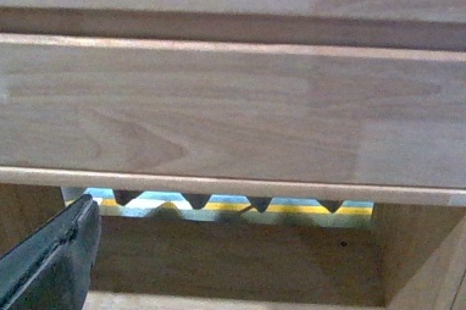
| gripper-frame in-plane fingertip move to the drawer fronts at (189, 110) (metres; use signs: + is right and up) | -0.059, -0.138 |
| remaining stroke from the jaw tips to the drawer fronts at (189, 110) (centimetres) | 29.1 |
